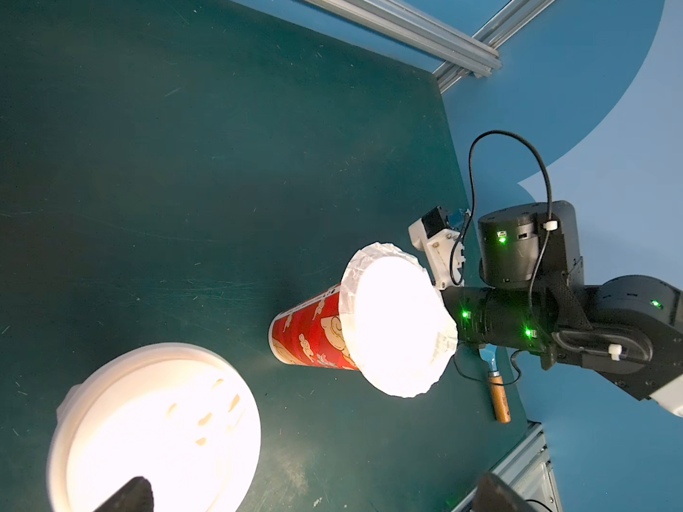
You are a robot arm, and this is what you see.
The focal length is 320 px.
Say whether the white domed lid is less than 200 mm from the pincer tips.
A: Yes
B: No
A
